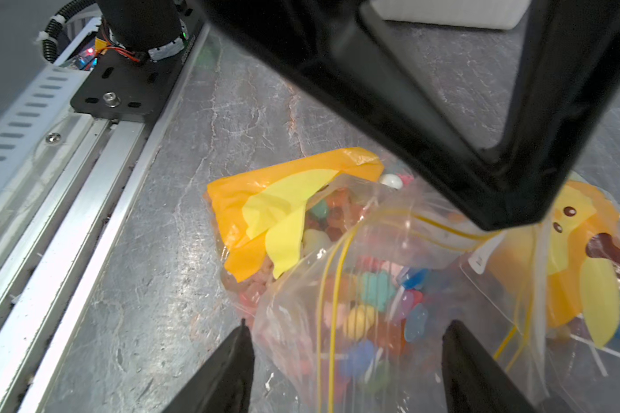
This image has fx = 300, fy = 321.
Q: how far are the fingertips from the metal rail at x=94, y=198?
0.230 m
